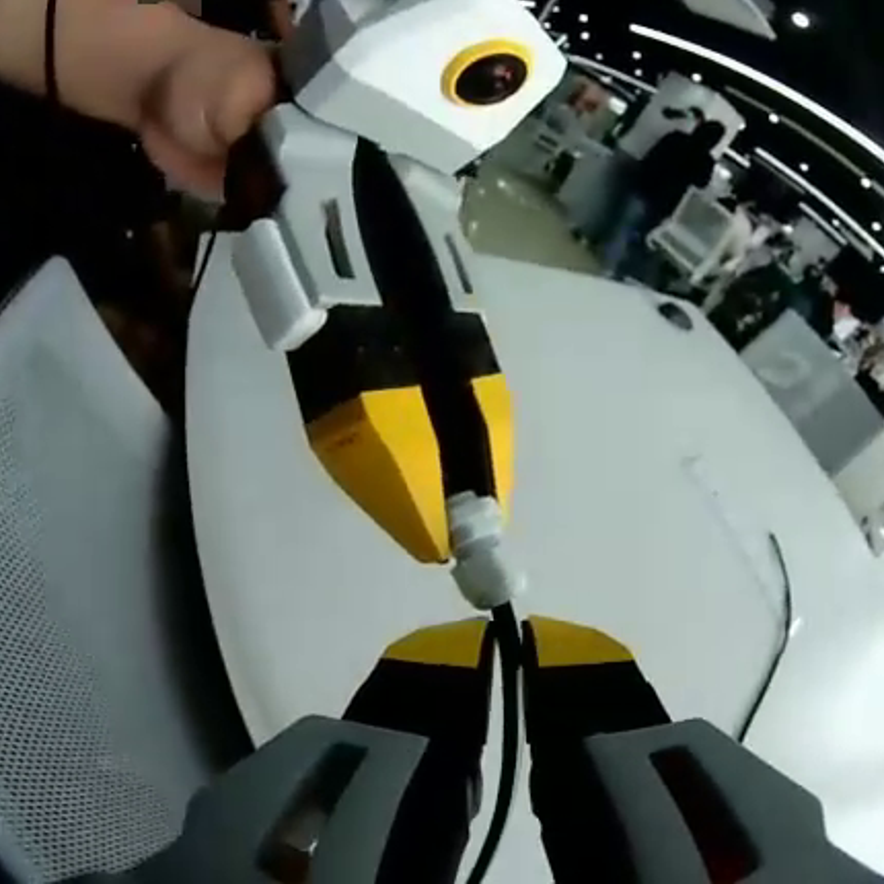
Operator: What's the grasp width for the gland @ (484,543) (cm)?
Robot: Roughly 1.5 cm.
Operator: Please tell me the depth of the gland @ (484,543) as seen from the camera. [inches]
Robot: Roughly 4.4 in from the viewpoint.
